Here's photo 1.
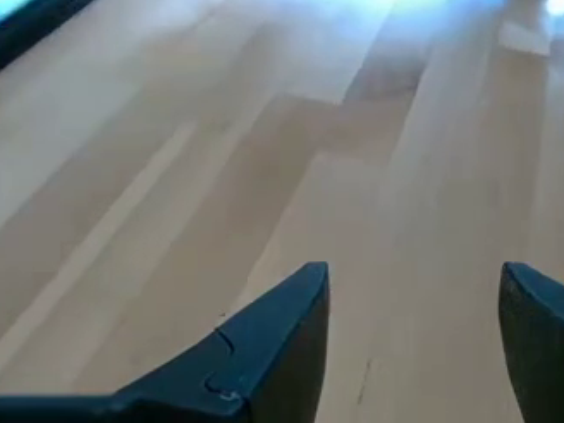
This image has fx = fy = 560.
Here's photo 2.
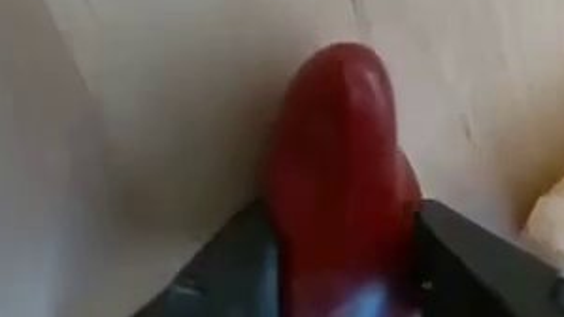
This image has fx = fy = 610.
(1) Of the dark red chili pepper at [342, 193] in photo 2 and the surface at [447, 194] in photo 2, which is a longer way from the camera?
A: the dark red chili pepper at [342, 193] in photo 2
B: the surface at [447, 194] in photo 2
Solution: B
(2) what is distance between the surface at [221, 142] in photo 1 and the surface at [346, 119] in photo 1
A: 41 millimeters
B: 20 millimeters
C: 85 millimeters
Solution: C
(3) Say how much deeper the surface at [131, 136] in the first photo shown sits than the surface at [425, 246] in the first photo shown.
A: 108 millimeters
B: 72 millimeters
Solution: B
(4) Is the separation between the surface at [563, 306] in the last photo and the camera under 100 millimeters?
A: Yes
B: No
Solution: A
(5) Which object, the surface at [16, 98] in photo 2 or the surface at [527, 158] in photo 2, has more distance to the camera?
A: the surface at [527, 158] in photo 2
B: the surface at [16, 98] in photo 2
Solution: A
